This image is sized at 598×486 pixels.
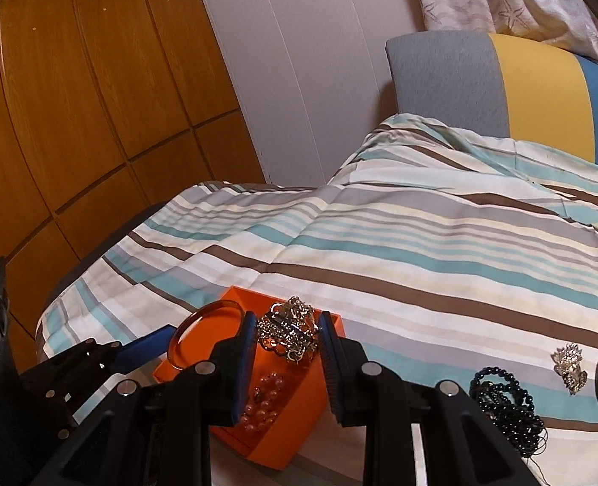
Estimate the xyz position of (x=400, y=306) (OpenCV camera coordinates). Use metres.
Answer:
(0.089, 0.054, 0.212)

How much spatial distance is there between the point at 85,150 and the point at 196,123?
59.1 centimetres

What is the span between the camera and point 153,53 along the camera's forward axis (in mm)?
840

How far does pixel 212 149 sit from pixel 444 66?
113.9 centimetres

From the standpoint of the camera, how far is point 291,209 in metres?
0.365

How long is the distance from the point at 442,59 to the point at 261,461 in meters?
0.962

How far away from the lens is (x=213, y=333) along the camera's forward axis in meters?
0.184

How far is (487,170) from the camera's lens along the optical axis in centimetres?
46.7

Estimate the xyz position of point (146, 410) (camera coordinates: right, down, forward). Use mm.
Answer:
(-46, 51, 57)

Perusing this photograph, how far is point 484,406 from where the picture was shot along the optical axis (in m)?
0.111

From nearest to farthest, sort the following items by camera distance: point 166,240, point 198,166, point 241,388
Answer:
point 241,388, point 166,240, point 198,166

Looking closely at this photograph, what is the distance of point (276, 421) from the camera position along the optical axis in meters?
0.105

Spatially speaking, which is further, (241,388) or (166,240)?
(166,240)

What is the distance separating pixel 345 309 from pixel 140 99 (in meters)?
1.188

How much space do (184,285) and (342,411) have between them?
299 mm

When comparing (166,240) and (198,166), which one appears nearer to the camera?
(166,240)

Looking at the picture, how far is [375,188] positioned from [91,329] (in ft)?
1.605

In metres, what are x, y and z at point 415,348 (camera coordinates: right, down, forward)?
(0.091, 0.080, 0.176)

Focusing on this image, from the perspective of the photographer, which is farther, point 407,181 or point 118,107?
point 118,107

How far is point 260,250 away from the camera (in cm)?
32.8

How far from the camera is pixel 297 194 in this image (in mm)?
455

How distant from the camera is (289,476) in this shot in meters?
0.117

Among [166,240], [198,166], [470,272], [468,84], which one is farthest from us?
[198,166]
